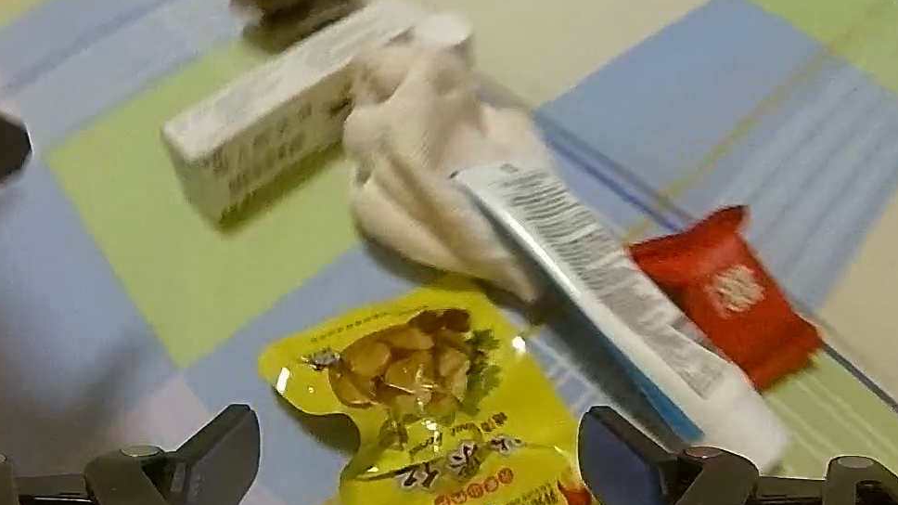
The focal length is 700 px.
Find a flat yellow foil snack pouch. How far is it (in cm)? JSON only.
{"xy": [441, 428], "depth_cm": 20.3}
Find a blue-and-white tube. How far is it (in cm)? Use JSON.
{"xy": [608, 289], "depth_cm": 21.4}
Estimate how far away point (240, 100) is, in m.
0.257
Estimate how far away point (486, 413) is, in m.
0.206
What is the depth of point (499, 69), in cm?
31.7
